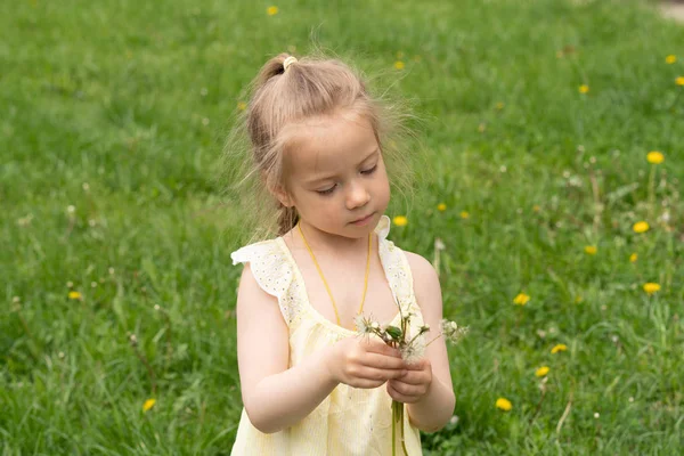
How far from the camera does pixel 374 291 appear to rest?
1799 mm

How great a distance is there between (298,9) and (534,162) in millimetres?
2639

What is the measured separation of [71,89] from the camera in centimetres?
505

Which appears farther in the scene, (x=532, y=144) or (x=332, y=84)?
(x=532, y=144)

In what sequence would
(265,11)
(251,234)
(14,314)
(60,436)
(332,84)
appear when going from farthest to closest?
(265,11) → (14,314) → (60,436) → (251,234) → (332,84)

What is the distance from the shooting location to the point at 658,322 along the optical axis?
2.84 m

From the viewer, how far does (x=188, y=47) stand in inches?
223

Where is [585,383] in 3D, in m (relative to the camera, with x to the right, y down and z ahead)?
(0.66, 0.42, 2.70)

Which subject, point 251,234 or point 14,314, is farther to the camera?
point 14,314

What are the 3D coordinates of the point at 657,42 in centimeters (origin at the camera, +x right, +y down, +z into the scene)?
(162, -95, 508)

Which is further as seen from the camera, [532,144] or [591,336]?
[532,144]

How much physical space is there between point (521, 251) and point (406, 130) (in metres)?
1.41

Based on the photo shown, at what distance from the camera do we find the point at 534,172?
12.9 ft

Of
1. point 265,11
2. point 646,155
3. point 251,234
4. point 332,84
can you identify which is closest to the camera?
point 332,84

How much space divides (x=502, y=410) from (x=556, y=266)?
79 centimetres

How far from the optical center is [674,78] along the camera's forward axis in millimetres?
4508

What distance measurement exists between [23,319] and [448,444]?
1367 millimetres

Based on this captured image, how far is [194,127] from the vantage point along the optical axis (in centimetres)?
451

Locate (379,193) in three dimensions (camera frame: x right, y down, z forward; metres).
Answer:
(0.06, -0.06, 1.71)

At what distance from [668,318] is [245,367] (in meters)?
1.61

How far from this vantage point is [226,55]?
5355 millimetres

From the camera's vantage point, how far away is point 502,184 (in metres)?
3.82

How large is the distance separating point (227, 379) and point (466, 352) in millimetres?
683
